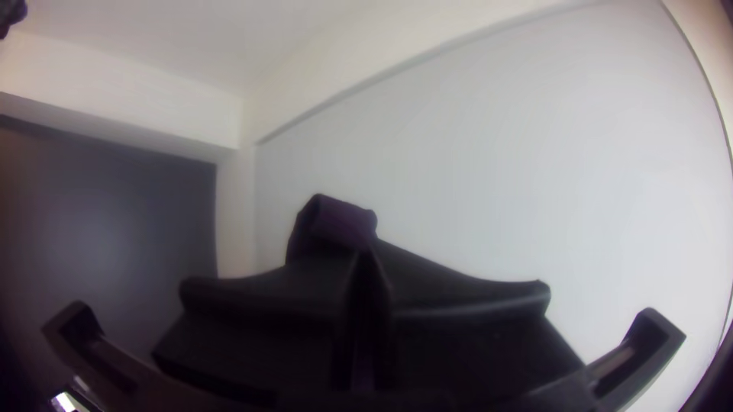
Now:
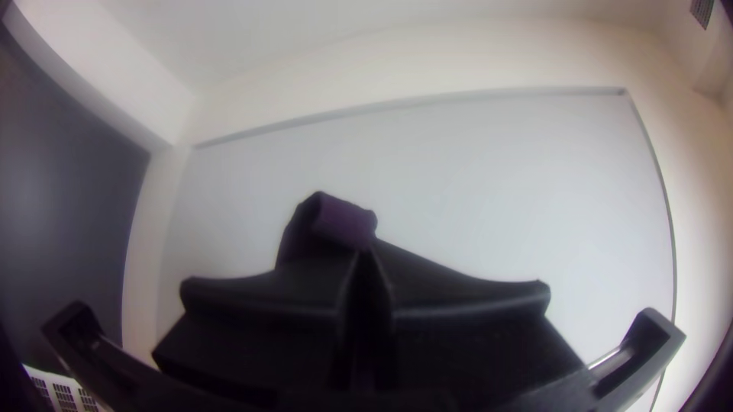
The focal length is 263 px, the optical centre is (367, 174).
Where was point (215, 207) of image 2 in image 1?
[296, 191]
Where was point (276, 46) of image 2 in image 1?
[305, 26]
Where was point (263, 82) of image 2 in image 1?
[306, 63]
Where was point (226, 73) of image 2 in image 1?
[265, 67]
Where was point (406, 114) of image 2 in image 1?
[455, 53]
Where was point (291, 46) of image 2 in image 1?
[320, 21]
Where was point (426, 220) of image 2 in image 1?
[502, 150]
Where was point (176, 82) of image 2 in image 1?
[218, 91]
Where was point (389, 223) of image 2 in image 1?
[468, 161]
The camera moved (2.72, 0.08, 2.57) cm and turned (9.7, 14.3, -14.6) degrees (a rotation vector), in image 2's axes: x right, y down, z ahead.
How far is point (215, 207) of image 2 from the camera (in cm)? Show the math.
In image 1: (296, 191)
Lens distortion: too large to triangulate
Depth by eye ≈ 85.8 cm
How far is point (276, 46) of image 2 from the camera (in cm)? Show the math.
In image 1: (305, 26)
Lens distortion: too large to triangulate
Depth by eye ≈ 103.4 cm
